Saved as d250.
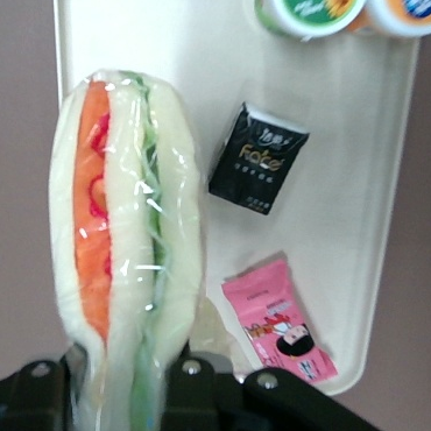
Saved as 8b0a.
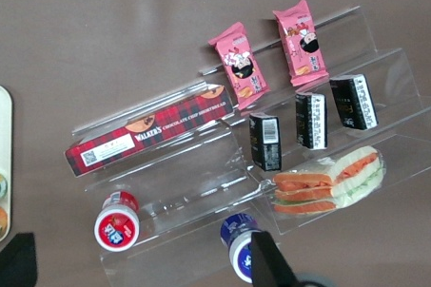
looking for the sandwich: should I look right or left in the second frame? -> right
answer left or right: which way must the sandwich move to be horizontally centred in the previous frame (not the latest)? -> right
